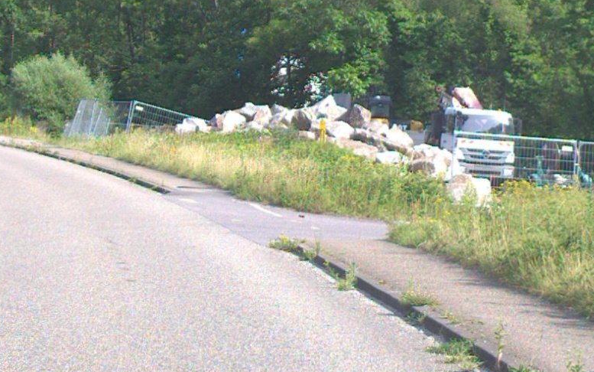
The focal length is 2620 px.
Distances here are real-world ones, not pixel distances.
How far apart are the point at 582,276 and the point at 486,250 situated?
217 inches

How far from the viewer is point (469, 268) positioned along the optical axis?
2717cm

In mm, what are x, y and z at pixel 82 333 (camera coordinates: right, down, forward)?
(-1578, 1078, 19321)

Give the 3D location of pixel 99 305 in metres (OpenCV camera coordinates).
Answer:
(-1.69, 1.01, 22.29)

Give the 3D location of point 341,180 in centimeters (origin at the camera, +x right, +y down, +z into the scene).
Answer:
(85, -11, 5033)

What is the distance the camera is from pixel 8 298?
22.9 m

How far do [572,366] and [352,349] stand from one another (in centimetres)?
249

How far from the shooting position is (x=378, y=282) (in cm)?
2516

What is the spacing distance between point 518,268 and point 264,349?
716cm

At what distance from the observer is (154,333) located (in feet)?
63.7

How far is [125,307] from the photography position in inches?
868

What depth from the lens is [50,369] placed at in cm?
1652

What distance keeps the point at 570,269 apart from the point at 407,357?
5612mm

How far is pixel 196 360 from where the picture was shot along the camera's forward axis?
1738 centimetres

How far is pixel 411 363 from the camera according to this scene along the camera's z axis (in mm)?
17316

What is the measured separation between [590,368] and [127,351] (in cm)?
333

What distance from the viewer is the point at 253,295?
23.9 meters
